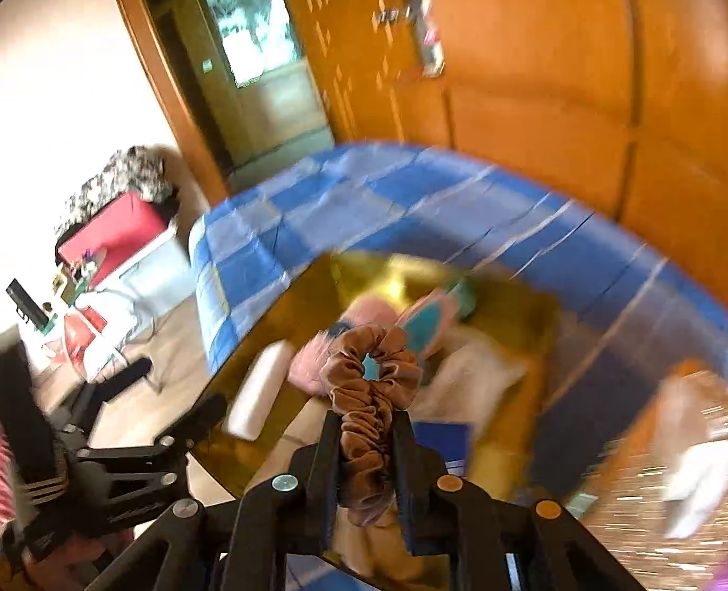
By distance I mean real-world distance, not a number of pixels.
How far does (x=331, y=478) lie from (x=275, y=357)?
222mm

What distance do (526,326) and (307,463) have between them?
283 millimetres

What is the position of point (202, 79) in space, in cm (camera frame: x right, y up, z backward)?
(-151.0, 211.3, -234.4)

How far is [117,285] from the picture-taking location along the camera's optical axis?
115.6cm

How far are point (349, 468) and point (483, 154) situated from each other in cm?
64.7

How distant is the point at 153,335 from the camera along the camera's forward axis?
1299 mm

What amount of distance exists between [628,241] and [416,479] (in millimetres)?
466

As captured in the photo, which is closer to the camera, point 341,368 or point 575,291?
point 341,368

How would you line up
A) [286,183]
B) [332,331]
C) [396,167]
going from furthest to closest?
1. [286,183]
2. [396,167]
3. [332,331]

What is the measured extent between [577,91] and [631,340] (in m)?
0.353

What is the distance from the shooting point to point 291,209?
24.07 inches

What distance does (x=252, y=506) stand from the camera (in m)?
0.061

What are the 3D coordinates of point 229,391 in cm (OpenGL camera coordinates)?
(-13.8, -9.5, -30.3)

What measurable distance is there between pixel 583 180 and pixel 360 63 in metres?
1.285

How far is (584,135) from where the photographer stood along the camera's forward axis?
0.362 meters

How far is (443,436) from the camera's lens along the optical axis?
201mm

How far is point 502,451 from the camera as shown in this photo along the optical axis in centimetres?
21.8

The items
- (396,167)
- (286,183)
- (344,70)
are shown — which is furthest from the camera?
(344,70)

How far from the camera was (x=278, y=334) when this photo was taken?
0.352 m

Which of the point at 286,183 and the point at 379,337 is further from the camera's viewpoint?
the point at 286,183

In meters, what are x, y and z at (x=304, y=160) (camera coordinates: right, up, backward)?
(-0.157, 0.368, -0.820)

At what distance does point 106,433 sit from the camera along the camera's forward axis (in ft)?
3.138
